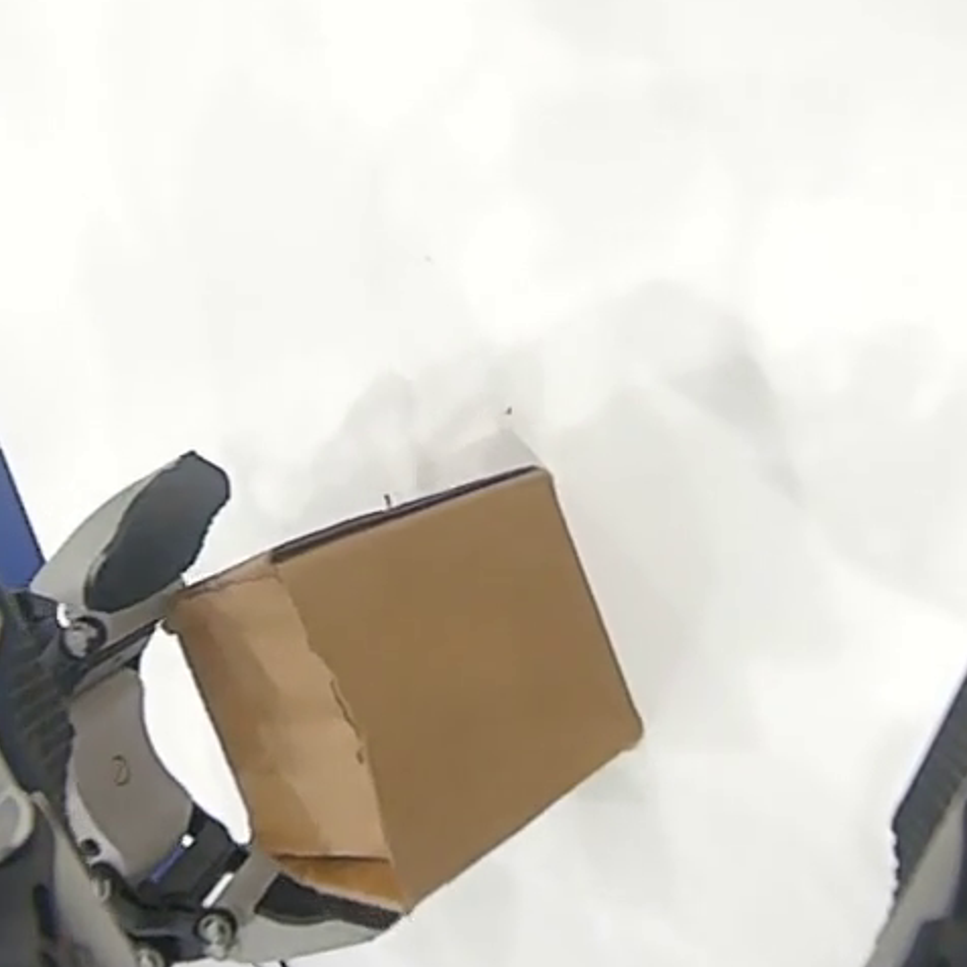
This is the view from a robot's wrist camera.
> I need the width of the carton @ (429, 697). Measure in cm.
Looks like 10.6 cm.
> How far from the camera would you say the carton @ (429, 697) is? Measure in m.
Looks like 0.229 m.
